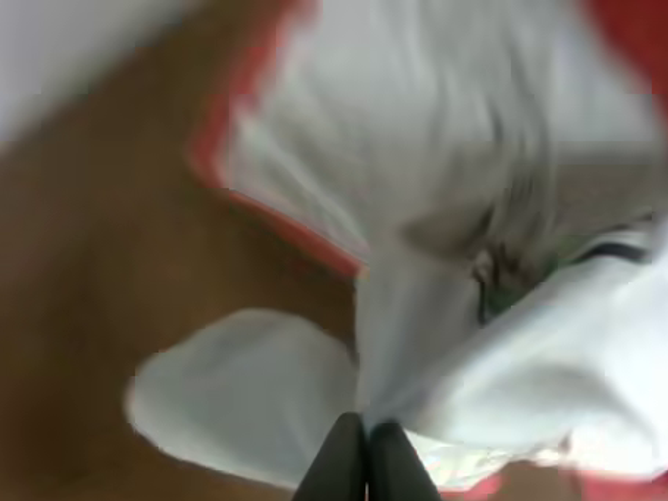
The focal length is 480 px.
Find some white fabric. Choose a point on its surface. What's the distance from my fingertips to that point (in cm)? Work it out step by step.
Where the fingertips would meet: at (364, 437), depth ~ 9.5 cm
White fabric: at (430, 102), depth ~ 35.4 cm
Ahead = object depth - fingertip depth = 35.4 - 9.5 = 25.9 cm
Right of the fingertips ~ 4.9 cm
Down from the fingertips ~ -15.4 cm
Straight-line distance = sqrt(ahead**2 + right**2 + down**2) = sqrt(25.9**2 + 4.9**2 + (-15.4)**2) = 30.5 cm
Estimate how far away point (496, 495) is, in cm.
36.4
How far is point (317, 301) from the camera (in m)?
0.401
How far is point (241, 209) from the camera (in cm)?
41.8
